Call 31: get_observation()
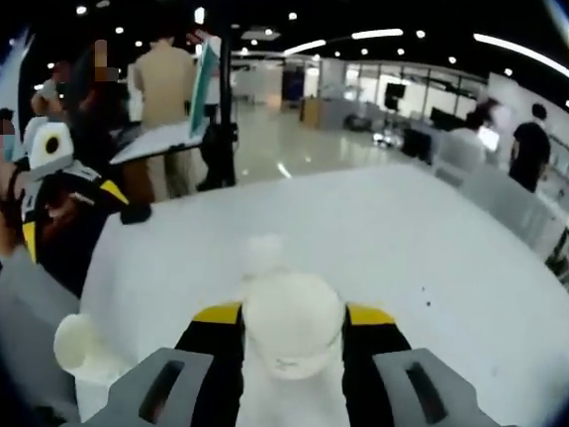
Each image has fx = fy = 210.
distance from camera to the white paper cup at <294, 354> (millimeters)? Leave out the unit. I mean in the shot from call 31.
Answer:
79
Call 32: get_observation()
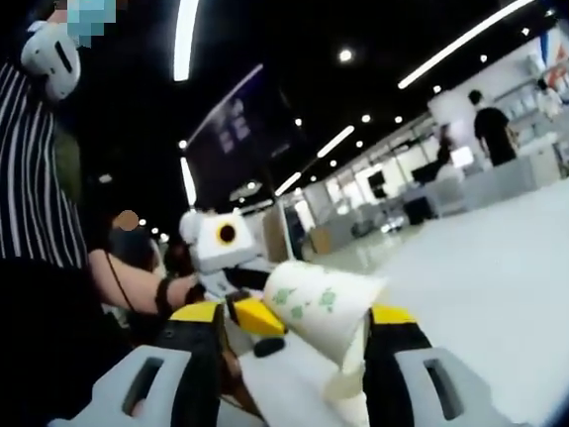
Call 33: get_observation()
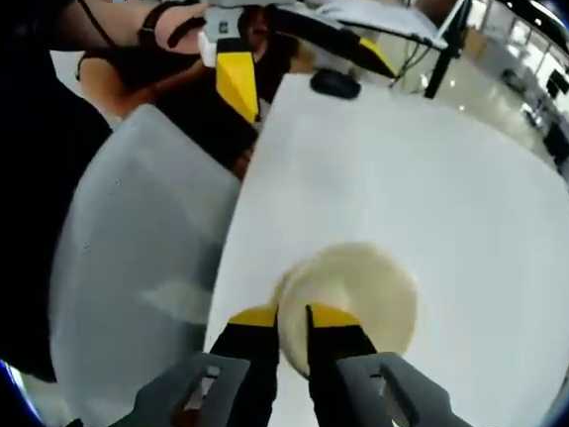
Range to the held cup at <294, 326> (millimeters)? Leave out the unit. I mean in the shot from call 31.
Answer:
90
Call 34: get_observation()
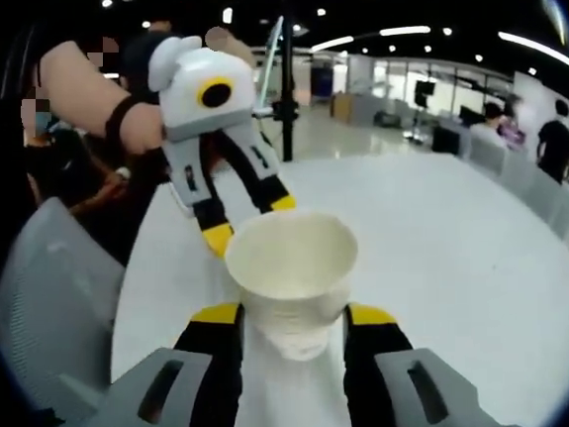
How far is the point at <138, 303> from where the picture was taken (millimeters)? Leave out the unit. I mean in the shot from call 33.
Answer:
173
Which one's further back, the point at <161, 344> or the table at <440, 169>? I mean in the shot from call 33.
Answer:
table at <440, 169>
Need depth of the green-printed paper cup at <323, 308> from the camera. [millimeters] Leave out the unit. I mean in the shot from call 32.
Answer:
122
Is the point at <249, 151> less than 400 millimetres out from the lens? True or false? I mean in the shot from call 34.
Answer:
True.
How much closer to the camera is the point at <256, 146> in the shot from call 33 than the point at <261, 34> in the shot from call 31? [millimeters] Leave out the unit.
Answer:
3515
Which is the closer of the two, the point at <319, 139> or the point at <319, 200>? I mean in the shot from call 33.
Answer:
point at <319, 200>
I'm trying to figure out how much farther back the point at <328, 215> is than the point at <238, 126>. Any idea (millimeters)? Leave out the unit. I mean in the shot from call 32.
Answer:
4879
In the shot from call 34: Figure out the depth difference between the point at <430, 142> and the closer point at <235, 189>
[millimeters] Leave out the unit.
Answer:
3109
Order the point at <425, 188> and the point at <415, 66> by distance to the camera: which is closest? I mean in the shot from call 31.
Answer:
point at <425, 188>
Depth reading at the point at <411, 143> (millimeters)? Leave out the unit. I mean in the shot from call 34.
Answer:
3793
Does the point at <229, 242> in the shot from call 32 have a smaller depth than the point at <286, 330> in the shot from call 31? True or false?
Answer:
False.
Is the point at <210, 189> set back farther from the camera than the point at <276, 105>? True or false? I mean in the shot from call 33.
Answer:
False.
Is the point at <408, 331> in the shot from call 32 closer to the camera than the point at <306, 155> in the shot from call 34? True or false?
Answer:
True.
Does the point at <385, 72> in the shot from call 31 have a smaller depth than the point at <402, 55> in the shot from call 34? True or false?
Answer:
False.
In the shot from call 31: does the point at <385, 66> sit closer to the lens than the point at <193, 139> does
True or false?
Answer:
False.
